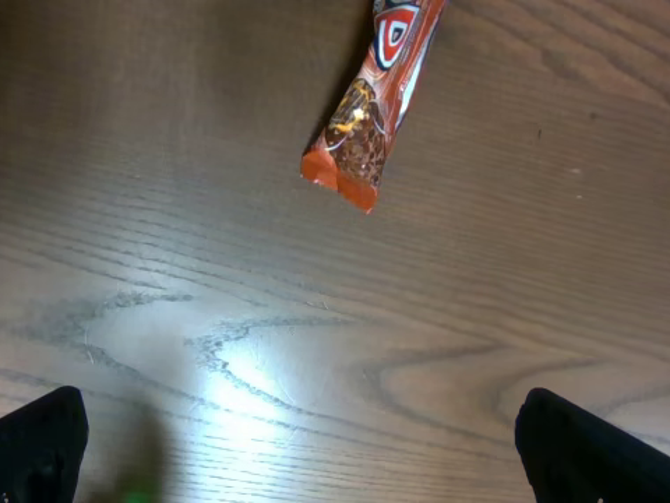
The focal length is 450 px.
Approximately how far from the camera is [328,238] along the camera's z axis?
28.8 cm

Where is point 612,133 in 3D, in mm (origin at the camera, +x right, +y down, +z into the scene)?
(183, -78, 315)

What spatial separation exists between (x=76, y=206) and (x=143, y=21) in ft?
0.356

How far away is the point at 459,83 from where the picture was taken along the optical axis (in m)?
0.283

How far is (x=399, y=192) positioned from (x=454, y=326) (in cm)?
10.4

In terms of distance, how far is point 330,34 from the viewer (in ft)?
0.847

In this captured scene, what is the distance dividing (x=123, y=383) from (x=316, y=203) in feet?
0.554

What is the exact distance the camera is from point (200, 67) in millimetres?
246

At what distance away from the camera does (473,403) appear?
343 millimetres

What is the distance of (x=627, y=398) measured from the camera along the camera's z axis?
1.229 feet

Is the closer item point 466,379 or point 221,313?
point 221,313

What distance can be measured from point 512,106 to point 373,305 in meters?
0.154

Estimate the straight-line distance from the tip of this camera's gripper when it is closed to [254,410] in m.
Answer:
0.228

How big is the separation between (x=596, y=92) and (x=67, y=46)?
0.320 m

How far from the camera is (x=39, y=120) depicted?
0.768 feet

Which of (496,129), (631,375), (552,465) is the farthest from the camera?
(631,375)

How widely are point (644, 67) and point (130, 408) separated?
40.2cm

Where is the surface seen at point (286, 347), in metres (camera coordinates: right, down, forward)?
(-0.033, 0.063, 0.300)

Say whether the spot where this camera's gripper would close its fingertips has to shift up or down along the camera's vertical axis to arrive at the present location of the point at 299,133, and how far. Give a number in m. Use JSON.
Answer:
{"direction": "up", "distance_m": 0.104}

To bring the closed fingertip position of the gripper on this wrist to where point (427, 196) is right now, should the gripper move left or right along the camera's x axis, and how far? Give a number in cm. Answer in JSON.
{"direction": "right", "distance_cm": 6.7}

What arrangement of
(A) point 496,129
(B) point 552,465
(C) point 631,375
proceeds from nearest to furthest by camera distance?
(B) point 552,465, (A) point 496,129, (C) point 631,375

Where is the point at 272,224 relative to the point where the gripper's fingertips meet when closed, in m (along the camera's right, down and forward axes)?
(-0.030, -0.051, 0.182)

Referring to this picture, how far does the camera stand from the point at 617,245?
33.7 centimetres

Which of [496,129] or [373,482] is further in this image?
[373,482]

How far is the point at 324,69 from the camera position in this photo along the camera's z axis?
262 millimetres

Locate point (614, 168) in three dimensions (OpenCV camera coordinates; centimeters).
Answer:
(18.9, -5.6, 32.2)
